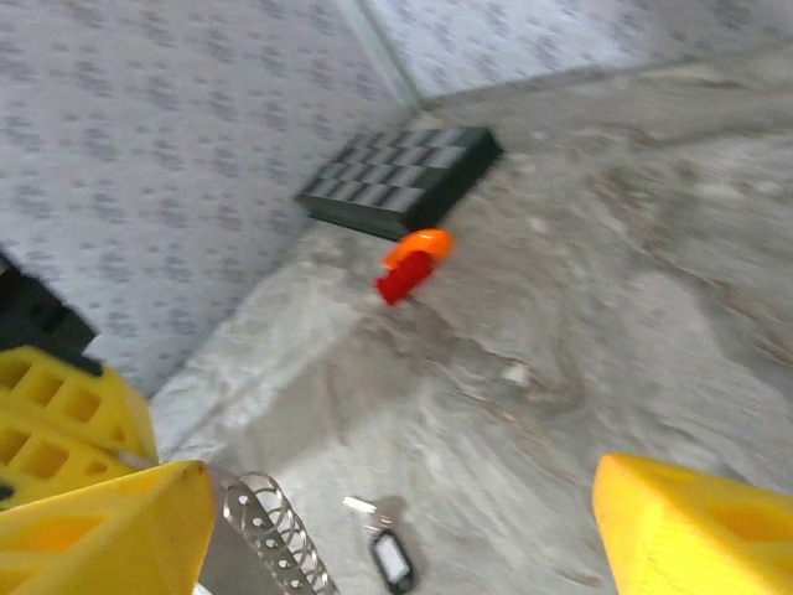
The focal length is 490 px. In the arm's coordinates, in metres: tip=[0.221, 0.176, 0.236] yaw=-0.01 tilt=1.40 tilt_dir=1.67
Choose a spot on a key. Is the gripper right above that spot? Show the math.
Key: at (390, 558)
Spot straight below the gripper: below the image
Offset right in the image ≈ -0.139 m
Offset up in the image ≈ 0.104 m
Image right, in the arm's axes = (cos(yaw), sin(yaw)) = (cos(-0.01), sin(-0.01)) = (1.000, -0.010)
Image up, in the arm's axes = (-sin(yaw), cos(yaw)) = (0.010, 1.000)
Move = offset right * image right + offset up * image up = -0.139 * (1.000, -0.010) + 0.104 * (0.010, 1.000) = (-0.138, 0.105) m
Target = tip + move = (0.221, 0.176) + (-0.138, 0.105) = (0.083, 0.281) m
Length of the move = sqrt((-0.138)^2 + 0.105^2) = 0.173 m
Lined up (within 0.02 m)? 0.173 >= 0.02, so no
